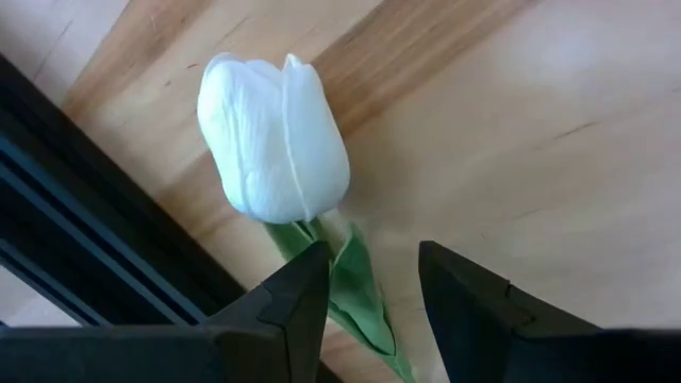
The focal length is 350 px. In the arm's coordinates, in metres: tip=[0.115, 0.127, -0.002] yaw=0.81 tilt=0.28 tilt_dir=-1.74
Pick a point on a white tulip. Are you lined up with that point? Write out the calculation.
White tulip: pixel (266, 118)
Spot straight below the gripper: (378, 241)
Gap right in the image ~ -0.025 m
Gap up in the image ~ 0.047 m
Image right, in the arm's axes = (cos(yaw), sin(yaw)) = (cos(0.81), sin(0.81)) = (0.689, 0.724)
Image up, in the arm's axes = (-sin(yaw), cos(yaw)) = (-0.724, 0.689)
Move = gap right * image right + gap up * image up = -0.025 * (0.689, 0.724) + 0.047 * (-0.724, 0.689) = (-0.051, 0.014) m
Target = tip + move = (0.115, 0.127) + (-0.051, 0.014) = (0.064, 0.141) m
Length of the move = sqrt((-0.051)**2 + 0.014**2) = 0.053 m
Lined up (within 0.02 m)? 0.053 >= 0.02, so no
